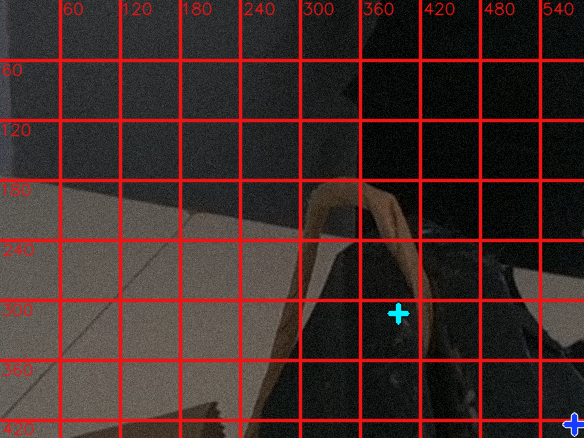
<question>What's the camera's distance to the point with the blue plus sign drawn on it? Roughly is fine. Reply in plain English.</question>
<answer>The point with the blue plus sign drawn on it appears at a camera distance of 6 centimeters.</answer>
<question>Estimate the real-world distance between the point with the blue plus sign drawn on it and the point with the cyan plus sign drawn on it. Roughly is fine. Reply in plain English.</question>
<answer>The distance separating the point with the blue plus sign drawn on it and the point with the cyan plus sign drawn on it is roughly 2 centimeters.</answer>
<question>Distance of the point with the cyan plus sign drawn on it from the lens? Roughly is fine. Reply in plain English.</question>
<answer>The camera sees the point with the cyan plus sign drawn on it at a depth of 7 centimeters.</answer>
